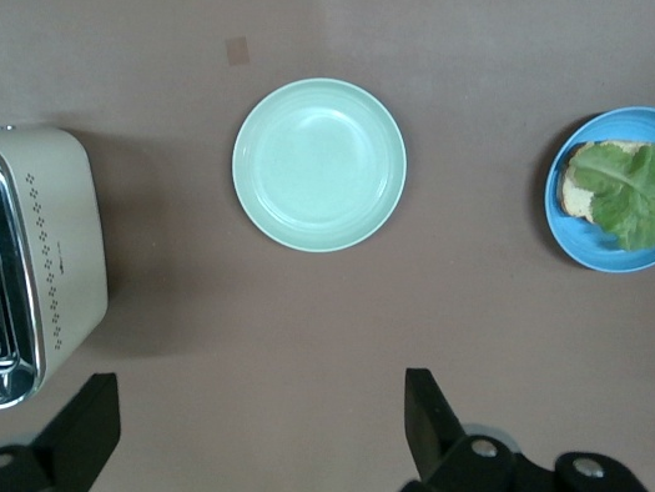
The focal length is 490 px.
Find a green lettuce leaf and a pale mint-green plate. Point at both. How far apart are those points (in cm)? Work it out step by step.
Green lettuce leaf: at (643, 195), depth ≈ 54.9 cm
Pale mint-green plate: at (318, 166), depth ≈ 57.1 cm
Difference in the image plane ≈ 37.3 cm
Depth difference = 57.1 - 54.9 = 2.2 cm
Distance = sqrt(difference in the image plane^2 + depth difference^2) = sqrt(37.3^2 + 2.2^2) = 37.4 cm
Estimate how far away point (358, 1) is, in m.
0.548
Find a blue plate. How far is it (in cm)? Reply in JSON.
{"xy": [584, 241], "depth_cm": 59.4}
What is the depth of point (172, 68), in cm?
55.5
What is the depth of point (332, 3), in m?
0.547
